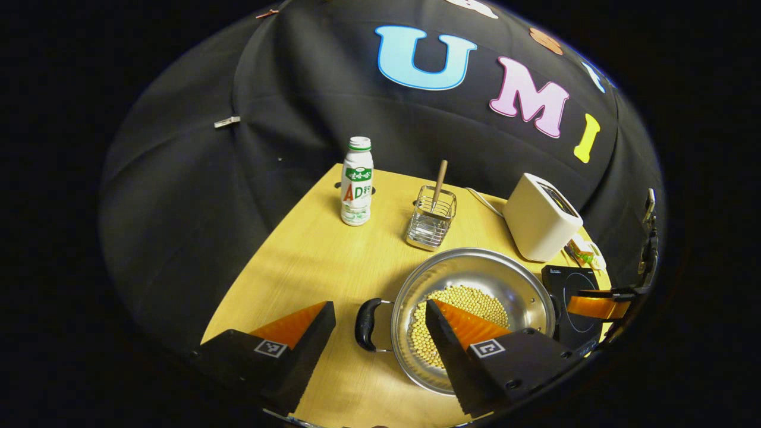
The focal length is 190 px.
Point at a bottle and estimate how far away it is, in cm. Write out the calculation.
Pixel: (358, 162)
Edge pixels: (341, 180), (372, 182)
Size in the image = sqrt((372 - 341)^2 + (182 - 180)^2) = 31 px
True size: about 5.6 cm
Distance from the camera = focal length * true size / size in the image = 190 * 5.6 / 31 = 34.3 cm
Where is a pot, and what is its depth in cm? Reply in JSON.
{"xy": [477, 268], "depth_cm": 29.7}
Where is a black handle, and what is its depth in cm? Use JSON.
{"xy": [365, 315], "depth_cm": 19.0}
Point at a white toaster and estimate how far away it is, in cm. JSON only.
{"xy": [543, 219], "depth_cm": 32.1}
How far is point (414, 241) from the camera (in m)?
0.367
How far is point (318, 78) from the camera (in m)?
0.447
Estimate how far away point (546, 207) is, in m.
0.313
